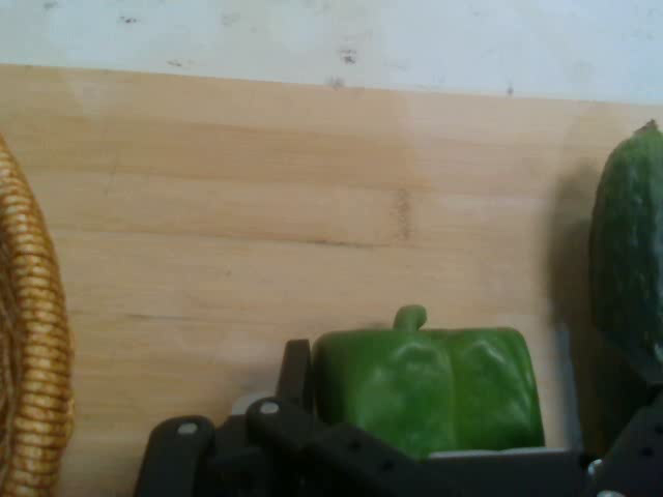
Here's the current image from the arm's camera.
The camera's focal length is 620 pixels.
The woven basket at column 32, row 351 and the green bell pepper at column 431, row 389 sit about 10 cm from each other.
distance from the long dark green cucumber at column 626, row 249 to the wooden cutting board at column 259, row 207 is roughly 13 cm
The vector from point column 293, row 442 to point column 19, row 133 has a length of 19 cm.
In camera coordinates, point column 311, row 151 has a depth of 26 cm.
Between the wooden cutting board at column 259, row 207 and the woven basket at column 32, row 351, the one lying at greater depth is the wooden cutting board.
